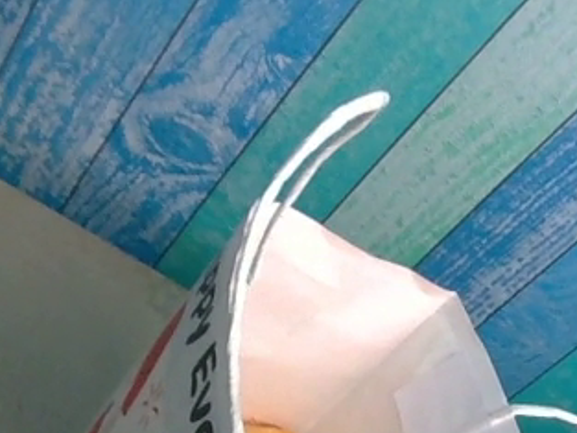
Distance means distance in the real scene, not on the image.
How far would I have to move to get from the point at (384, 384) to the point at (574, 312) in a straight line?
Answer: 0.395 metres
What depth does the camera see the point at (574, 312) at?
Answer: 0.675 metres
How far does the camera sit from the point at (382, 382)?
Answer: 0.352 metres
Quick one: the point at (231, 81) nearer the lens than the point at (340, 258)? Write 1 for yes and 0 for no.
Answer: 0
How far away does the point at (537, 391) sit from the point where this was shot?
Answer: 0.726 metres
